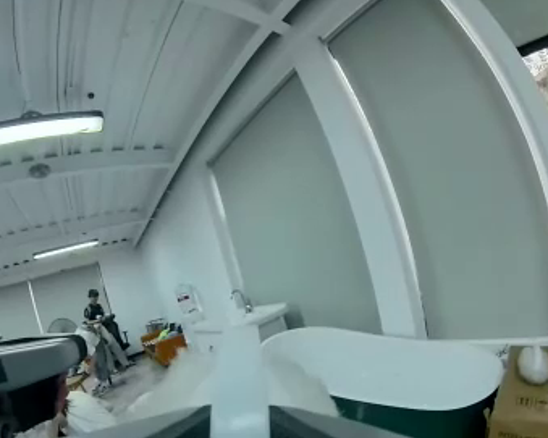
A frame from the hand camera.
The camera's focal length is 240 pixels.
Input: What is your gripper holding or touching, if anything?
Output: Nothing clearly identifiable, just a blurry white shape nearby
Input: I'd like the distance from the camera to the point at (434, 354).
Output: 3 feet.
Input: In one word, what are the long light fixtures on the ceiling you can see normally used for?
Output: Lighting
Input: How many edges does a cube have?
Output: A cube has twelve edges.
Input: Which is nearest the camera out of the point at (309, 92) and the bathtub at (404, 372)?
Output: The bathtub at (404, 372).
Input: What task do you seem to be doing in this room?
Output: The task isn't clear from this view, which mostly shows the ceiling, covered windows and a tub.
